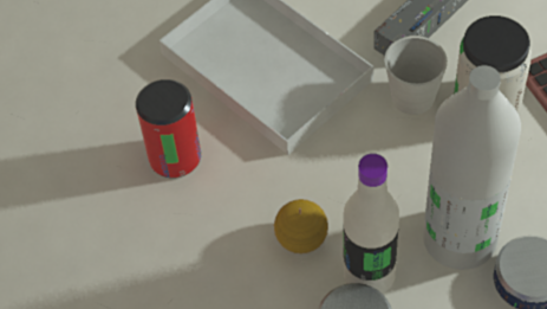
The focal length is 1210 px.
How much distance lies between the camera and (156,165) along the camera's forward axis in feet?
4.84

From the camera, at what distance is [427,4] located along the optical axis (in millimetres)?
1578

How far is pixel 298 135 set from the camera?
1.49 m

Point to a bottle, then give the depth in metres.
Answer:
(371, 227), 1.269 metres

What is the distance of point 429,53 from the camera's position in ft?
4.95

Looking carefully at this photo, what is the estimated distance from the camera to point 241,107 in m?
1.52

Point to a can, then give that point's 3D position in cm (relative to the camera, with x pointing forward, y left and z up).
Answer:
[532,274], at (135.9, -29.1, -13.4)

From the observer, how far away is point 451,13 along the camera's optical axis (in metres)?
1.61

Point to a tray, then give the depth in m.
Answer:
(267,62), 1.583 m

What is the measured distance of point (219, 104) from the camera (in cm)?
155.3

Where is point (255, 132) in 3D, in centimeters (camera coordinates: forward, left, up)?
(152.7, 2.2, 2.8)

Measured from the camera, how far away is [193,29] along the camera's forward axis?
63.70 inches
